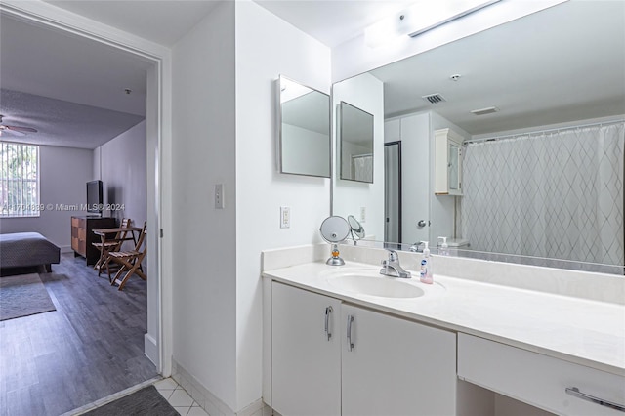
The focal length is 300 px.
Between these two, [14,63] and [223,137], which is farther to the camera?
[14,63]

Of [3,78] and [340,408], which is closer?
[340,408]

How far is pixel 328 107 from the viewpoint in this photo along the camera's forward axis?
2.00m

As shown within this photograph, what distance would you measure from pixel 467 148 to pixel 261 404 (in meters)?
1.70

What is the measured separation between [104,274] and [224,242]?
4368 millimetres

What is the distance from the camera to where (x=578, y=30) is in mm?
1213

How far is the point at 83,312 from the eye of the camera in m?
3.13

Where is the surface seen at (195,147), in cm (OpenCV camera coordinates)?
(-70, -36, 180)

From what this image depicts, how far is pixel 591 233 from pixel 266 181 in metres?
1.44

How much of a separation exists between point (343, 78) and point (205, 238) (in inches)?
52.3

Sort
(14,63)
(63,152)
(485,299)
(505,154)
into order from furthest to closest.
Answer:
(63,152)
(14,63)
(505,154)
(485,299)

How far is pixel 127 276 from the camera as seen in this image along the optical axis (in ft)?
13.2

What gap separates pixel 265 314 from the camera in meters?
1.62

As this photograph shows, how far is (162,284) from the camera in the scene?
2.01 m

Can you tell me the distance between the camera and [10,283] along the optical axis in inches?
164

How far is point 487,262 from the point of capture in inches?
55.0

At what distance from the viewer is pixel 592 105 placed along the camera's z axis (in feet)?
3.86

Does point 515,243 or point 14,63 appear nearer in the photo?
point 515,243

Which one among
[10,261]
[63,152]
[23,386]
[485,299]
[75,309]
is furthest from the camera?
[63,152]

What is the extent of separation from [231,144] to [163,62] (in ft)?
3.26

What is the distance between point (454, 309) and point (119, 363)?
2.31 m

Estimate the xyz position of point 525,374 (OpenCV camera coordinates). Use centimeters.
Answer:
(58, 45, 82)

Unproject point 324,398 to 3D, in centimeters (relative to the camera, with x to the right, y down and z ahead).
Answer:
(5, 83, 131)
